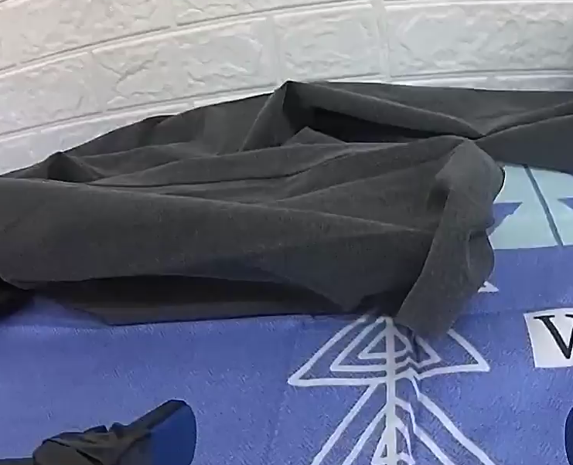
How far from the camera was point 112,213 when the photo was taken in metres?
0.276

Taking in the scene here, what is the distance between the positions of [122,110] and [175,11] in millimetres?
122

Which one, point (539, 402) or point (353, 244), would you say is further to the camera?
point (353, 244)

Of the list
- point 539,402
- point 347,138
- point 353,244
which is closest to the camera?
point 539,402

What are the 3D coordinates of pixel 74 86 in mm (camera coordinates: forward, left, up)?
(575, 230, 156)

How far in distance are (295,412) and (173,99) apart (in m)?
0.409

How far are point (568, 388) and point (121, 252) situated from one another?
0.710 feet

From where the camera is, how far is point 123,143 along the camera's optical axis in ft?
1.636

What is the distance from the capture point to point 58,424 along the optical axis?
0.847ft

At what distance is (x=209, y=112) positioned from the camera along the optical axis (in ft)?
1.531

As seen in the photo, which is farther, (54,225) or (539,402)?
(54,225)

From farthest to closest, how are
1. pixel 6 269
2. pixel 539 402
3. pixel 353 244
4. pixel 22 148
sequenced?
pixel 22 148 → pixel 6 269 → pixel 353 244 → pixel 539 402

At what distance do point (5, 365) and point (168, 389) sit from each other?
0.392 ft

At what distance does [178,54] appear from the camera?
0.543 metres

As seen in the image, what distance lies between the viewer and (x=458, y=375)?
23.4 centimetres

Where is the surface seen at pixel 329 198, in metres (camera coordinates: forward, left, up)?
(0.302, -0.023, 0.018)

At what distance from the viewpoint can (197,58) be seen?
21.34 inches

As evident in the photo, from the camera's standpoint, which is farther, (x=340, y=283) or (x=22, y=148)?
(x=22, y=148)

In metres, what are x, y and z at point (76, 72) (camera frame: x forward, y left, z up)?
(0.567, 0.227, 0.169)

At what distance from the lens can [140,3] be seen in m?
0.521

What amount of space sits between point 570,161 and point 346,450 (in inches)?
9.99

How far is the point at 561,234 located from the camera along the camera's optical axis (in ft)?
1.002

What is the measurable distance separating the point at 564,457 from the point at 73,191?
0.850ft
